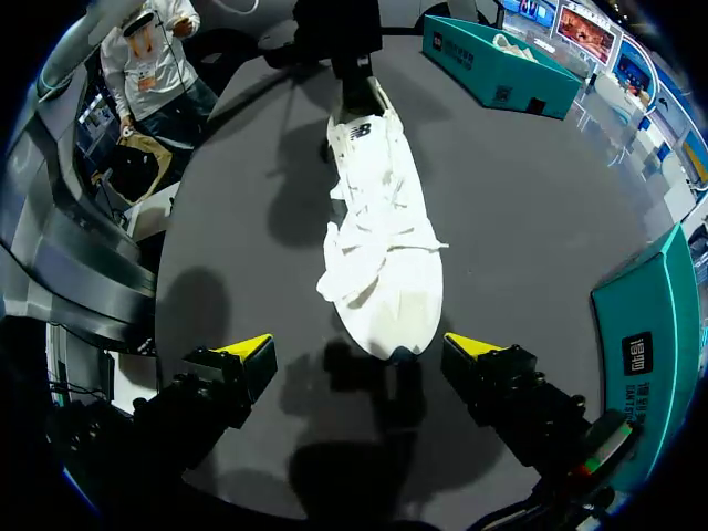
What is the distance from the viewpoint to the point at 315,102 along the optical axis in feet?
1.267

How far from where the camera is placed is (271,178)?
0.307 m

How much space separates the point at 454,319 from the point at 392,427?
0.125 m

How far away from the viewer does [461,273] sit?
23.5 centimetres

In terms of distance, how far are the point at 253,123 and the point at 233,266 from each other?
303 millimetres

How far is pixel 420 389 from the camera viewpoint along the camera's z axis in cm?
19.1

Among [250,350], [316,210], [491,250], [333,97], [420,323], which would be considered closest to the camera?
[250,350]

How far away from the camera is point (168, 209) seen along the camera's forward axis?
1.954 ft

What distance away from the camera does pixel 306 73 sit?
0.459 metres

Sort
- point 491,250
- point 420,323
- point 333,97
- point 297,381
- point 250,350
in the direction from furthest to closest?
point 333,97 > point 491,250 > point 297,381 > point 420,323 > point 250,350

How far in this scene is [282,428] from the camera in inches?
7.08

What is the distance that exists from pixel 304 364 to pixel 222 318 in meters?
0.111

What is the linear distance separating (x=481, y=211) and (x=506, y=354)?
0.777ft

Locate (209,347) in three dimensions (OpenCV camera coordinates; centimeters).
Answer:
(-17.3, 10.8, 21.6)

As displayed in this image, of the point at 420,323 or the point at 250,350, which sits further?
the point at 420,323

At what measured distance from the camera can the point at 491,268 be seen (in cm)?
23.4

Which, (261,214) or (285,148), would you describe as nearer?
(261,214)

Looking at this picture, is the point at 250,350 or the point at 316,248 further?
the point at 316,248

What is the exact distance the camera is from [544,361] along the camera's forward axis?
0.183 m

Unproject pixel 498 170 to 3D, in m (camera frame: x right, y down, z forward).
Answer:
(0.208, -0.125, 0.290)

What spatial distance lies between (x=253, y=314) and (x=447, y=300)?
0.673ft

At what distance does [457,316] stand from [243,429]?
10.23 inches

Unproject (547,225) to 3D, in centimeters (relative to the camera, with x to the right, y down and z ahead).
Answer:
(26.4, -4.2, 25.0)
